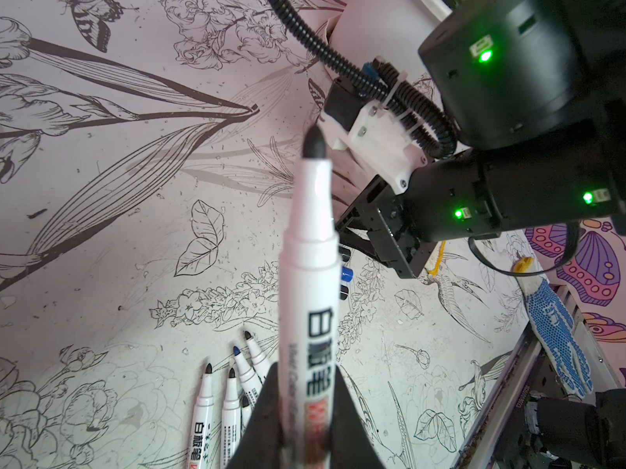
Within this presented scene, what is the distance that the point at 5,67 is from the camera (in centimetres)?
18.7

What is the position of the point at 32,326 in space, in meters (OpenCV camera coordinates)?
(-0.176, 0.054, 0.160)

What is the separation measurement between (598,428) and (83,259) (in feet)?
1.77

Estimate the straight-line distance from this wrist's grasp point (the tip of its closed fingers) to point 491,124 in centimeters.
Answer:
13.6

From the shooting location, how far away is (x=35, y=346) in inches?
6.26

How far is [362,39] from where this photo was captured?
32.9 cm

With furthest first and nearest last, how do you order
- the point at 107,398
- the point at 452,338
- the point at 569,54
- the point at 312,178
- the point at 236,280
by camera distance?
the point at 452,338 → the point at 236,280 → the point at 107,398 → the point at 569,54 → the point at 312,178

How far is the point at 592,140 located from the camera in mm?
122

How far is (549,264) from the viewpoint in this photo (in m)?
0.56

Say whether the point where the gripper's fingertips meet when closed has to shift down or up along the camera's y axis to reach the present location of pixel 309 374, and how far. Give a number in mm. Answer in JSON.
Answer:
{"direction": "up", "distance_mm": 22}

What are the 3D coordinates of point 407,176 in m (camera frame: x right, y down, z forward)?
(0.068, -0.040, 0.193)

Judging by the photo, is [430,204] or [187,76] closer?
[430,204]

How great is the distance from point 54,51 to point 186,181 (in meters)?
0.14

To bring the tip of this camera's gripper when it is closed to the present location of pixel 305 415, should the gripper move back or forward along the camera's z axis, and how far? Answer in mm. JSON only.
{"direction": "back", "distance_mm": 38}

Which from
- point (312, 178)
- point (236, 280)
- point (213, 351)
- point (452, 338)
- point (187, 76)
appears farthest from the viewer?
point (452, 338)

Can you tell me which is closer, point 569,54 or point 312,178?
point 312,178

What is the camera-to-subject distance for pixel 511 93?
0.380ft

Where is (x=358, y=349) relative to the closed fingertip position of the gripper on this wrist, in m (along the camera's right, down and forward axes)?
(0.049, 0.062, 0.178)

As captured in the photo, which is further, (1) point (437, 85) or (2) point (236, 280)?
(2) point (236, 280)

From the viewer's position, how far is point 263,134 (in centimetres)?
28.7

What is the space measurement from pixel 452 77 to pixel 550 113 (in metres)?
0.04

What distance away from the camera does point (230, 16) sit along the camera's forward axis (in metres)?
0.31

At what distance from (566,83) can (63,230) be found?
29.3 centimetres

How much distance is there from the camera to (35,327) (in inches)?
6.33

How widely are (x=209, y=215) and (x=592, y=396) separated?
25.83 inches

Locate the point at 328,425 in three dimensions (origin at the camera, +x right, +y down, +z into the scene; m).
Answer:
(0.003, 0.042, 0.063)

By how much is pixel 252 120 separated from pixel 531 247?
619 millimetres
